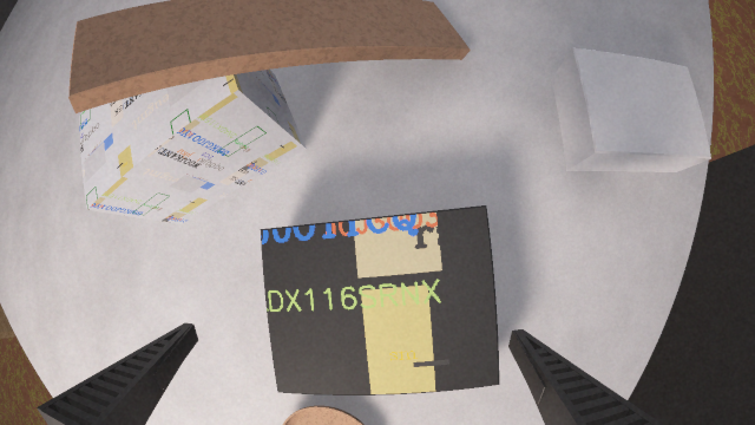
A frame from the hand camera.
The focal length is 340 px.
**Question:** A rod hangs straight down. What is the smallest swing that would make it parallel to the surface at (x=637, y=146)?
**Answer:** 87°

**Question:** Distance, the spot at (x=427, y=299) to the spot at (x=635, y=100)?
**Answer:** 0.137 m

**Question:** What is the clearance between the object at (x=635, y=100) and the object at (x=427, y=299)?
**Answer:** 0.056 m

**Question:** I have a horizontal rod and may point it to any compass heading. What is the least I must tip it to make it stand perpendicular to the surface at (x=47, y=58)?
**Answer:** 90°

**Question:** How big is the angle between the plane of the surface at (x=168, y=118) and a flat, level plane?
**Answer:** 0°

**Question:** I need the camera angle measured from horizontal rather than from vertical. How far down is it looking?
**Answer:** 79°

